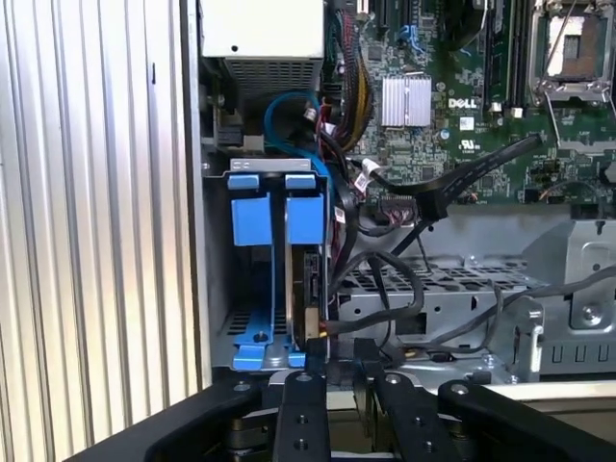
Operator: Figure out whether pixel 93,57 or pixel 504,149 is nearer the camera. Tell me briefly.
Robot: That would be pixel 504,149.
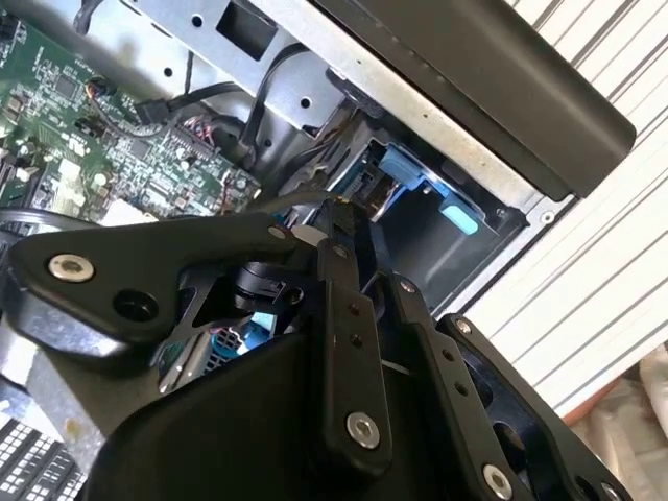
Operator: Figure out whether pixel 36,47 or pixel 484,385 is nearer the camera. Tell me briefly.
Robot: That would be pixel 484,385.
